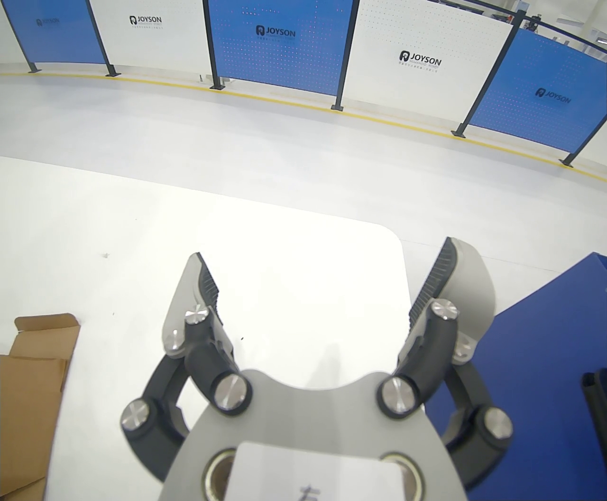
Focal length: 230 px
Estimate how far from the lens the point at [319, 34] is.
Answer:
About 2.21 metres from the camera.
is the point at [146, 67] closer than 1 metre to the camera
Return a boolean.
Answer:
False
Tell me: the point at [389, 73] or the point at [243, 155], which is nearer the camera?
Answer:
Going with the point at [243, 155].
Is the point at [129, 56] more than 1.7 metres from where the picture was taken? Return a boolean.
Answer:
True
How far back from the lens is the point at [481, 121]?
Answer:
Approximately 2.49 metres.
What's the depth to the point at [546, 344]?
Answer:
About 0.28 metres from the camera.
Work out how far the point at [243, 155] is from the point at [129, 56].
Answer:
Roughly 2.36 metres in a straight line.
